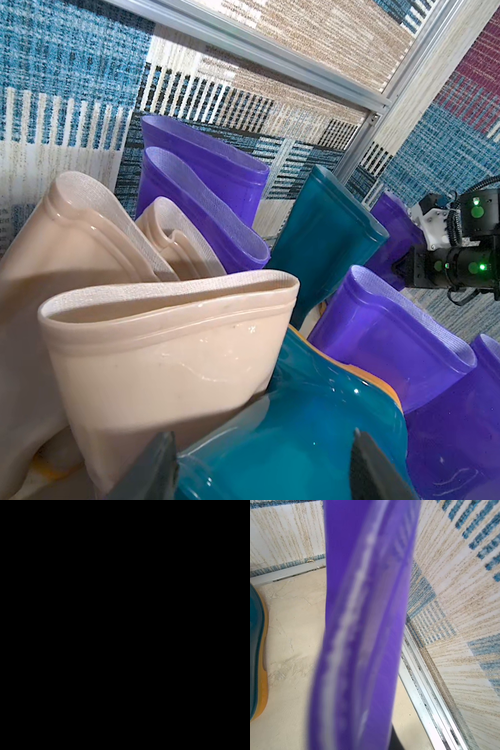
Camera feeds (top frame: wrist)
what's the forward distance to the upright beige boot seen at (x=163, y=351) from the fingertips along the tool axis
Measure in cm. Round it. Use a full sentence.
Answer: The fingertips would draw level with the upright beige boot seen at (x=163, y=351) after a forward move of 9 centimeters.
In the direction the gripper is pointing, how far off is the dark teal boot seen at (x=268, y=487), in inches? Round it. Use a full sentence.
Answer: For the fingertips to be even with the dark teal boot seen at (x=268, y=487), the arm must advance 2 inches.
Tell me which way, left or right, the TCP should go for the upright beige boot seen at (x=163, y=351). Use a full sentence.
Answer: Measured against the claw, the upright beige boot seen at (x=163, y=351) lies left.
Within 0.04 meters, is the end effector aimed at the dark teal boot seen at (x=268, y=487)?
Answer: No
